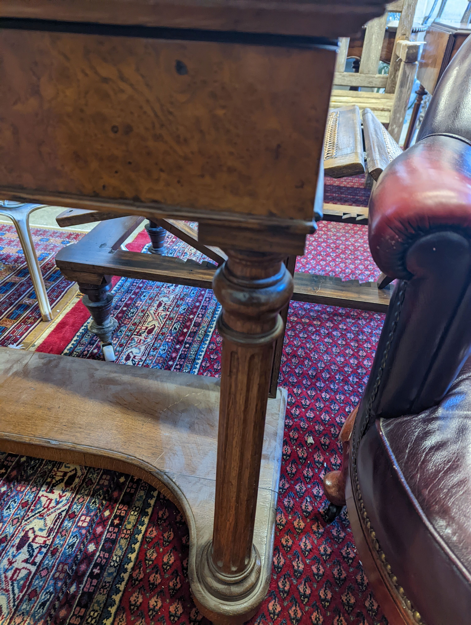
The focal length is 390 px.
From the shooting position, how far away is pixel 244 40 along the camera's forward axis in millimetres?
266

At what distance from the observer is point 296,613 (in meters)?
0.79

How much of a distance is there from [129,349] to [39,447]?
0.52 metres

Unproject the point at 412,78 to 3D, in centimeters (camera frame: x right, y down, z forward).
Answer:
(98, -130, 218)

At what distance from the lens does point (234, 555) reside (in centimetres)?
65

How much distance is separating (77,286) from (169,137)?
1.57 metres

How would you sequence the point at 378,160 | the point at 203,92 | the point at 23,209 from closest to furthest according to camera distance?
the point at 203,92
the point at 378,160
the point at 23,209

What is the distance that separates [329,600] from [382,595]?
1.00 feet

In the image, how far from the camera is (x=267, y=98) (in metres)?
0.28

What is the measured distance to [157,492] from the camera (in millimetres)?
988

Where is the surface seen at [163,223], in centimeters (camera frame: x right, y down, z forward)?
(-19, -24, 105)

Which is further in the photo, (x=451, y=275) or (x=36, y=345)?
(x=36, y=345)

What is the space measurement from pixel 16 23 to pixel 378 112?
2.35 m

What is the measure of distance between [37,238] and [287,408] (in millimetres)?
1572

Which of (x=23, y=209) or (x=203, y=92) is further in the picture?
(x=23, y=209)

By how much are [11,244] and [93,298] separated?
108cm

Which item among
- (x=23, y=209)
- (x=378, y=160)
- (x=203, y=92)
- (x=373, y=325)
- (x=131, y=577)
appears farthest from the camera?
(x=373, y=325)

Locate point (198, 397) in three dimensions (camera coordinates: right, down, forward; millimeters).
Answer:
(-96, 221, 1029)

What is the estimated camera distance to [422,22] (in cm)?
324

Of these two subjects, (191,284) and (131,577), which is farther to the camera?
(191,284)

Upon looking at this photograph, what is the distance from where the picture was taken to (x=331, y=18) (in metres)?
0.25

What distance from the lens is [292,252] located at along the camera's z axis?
13.1 inches

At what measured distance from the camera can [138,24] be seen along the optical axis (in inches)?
10.7
